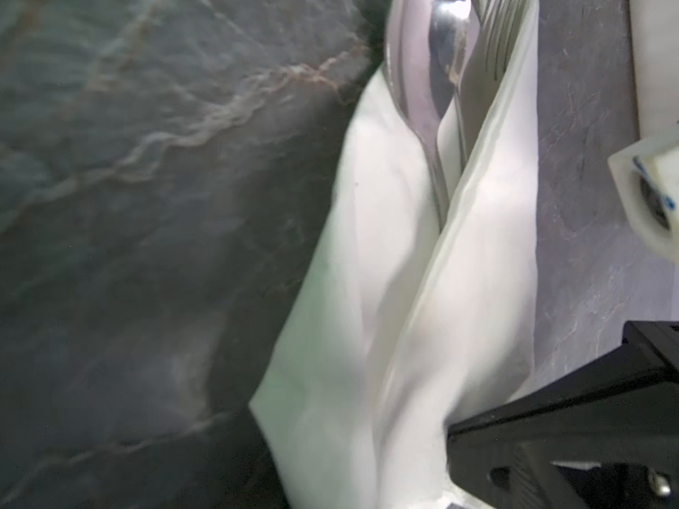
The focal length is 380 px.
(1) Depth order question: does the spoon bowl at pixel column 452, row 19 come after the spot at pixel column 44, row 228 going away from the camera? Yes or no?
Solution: Yes.
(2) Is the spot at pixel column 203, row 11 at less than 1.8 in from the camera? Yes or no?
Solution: No.
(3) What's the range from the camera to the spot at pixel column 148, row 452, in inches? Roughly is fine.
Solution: Approximately 3 in.
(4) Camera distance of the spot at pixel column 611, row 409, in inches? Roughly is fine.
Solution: 4 in or so.
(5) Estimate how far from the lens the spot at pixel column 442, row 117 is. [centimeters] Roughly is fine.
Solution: The depth is 12 cm.
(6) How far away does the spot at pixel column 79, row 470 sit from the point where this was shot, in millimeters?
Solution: Maybe 75 mm.
